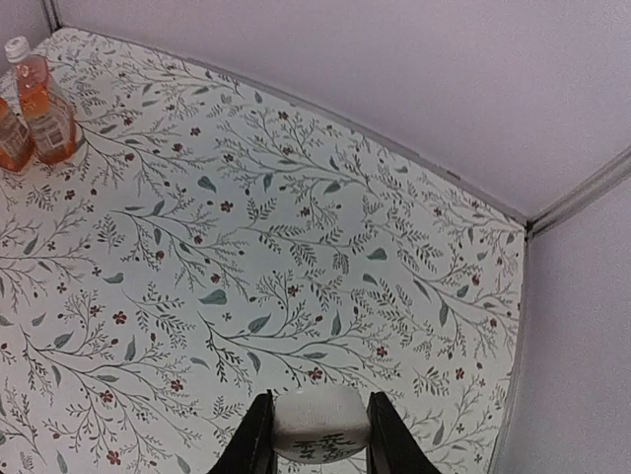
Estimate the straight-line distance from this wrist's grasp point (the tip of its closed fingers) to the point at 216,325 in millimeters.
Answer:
308

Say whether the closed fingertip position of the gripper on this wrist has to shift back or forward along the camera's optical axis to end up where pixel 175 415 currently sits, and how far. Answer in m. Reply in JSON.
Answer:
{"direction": "forward", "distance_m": 0.223}

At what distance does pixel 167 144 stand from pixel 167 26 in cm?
26.1

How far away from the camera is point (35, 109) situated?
29.1 cm

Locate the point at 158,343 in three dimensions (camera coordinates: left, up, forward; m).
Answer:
(0.183, -0.124, 0.346)

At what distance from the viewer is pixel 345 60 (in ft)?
1.53

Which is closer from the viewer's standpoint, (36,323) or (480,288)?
(36,323)

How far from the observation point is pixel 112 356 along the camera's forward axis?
32.4cm

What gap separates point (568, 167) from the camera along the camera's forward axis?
1.506 feet

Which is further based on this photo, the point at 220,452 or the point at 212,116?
the point at 212,116

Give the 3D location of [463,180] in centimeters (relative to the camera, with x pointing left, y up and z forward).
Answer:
(-27.0, 10.1, 57.3)

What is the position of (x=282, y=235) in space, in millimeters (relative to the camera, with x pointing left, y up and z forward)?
(45, 0, 440)

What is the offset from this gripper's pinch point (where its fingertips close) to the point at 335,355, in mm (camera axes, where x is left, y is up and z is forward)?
(-22, -93, 298)

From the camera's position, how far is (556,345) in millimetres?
433

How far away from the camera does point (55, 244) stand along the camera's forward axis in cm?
35.4

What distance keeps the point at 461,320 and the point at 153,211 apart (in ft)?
1.51

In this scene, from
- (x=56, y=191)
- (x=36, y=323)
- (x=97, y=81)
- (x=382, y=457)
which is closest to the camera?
(x=382, y=457)

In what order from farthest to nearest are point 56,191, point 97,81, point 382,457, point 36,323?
1. point 97,81
2. point 56,191
3. point 36,323
4. point 382,457

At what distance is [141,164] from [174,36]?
0.28m

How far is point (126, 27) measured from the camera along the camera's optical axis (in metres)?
0.51

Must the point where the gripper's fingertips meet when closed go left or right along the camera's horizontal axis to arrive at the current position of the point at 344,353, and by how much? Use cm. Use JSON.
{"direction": "right", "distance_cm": 3.3}

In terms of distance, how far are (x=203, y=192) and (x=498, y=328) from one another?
48.5cm

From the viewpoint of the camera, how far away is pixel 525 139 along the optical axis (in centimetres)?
45.7

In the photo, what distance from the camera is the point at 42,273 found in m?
0.33

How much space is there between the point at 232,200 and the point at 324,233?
13.3 centimetres

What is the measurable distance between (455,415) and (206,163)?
0.50 metres
